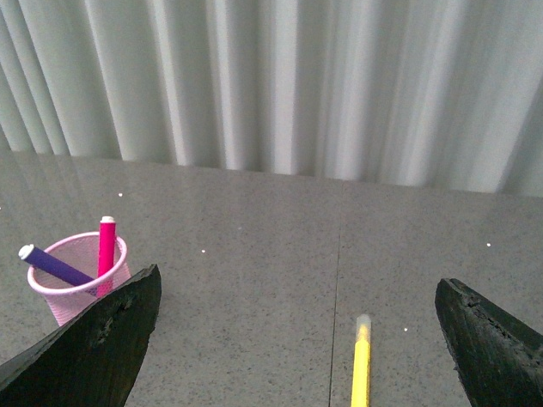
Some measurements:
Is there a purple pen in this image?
Yes

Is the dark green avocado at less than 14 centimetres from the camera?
Not in the image

